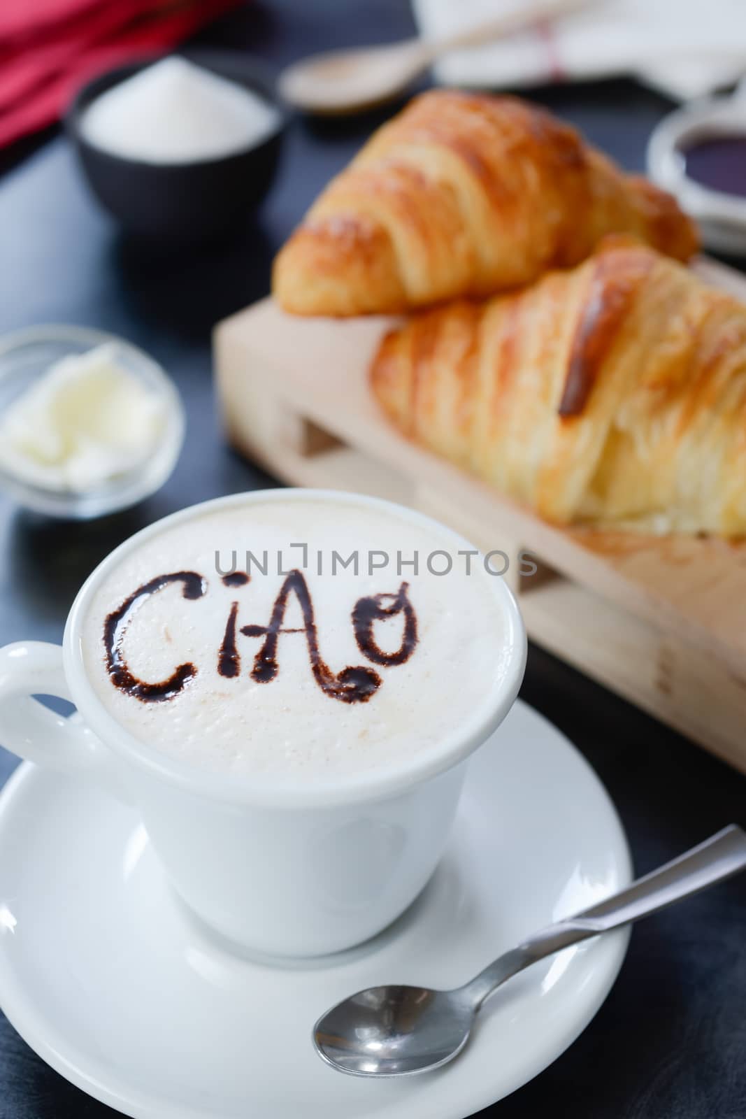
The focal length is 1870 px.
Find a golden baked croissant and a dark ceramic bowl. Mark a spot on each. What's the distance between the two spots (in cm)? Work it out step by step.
Golden baked croissant: at (464, 210), depth ≈ 56.7 cm
Dark ceramic bowl: at (182, 184), depth ≈ 67.8 cm
Difference across the image ≈ 10.2 cm
Depth difference = 67.8 - 56.7 = 11.1 cm
Total distance = √(difference across the image² + depth difference²) = √(10.2² + 11.1²) = 15.1 cm
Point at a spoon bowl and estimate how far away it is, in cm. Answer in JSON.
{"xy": [393, 1031], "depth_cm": 40.9}
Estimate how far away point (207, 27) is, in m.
0.90
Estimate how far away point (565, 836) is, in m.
0.45
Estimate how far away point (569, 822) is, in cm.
45.2
